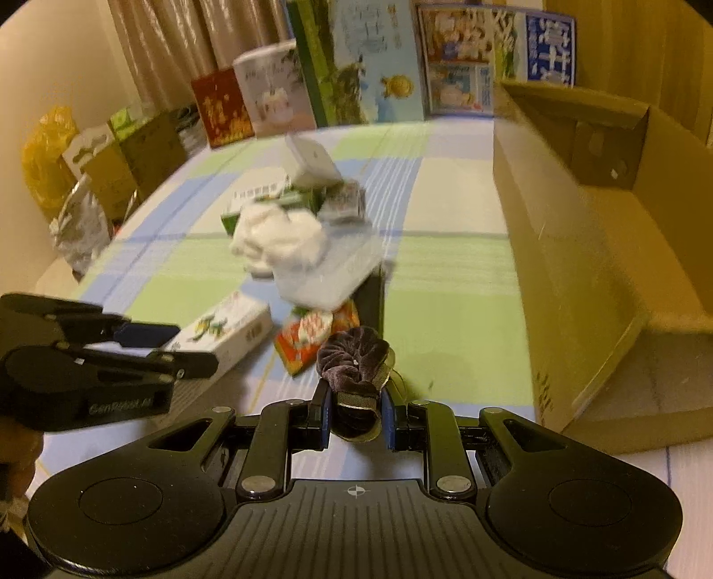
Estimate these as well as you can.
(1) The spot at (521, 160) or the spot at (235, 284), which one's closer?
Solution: the spot at (521, 160)
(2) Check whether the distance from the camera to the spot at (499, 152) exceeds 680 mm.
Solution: no
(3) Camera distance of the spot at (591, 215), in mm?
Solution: 102 mm
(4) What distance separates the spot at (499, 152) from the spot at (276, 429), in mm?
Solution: 334 mm
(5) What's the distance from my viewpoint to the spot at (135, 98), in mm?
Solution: 1343 mm
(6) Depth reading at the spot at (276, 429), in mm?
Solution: 79 mm
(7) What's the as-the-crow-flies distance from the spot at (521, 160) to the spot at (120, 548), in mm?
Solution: 276 mm
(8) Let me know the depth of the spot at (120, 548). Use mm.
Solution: 32 mm
